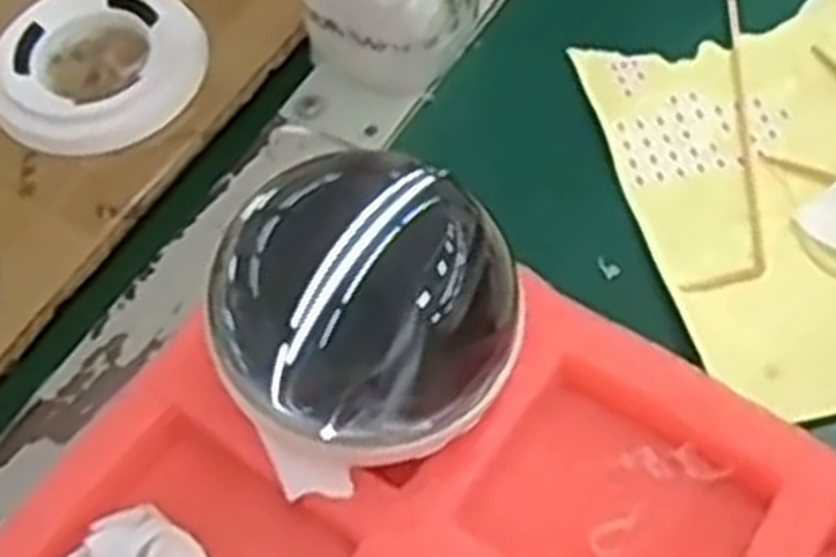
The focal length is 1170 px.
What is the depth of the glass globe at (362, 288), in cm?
29.0
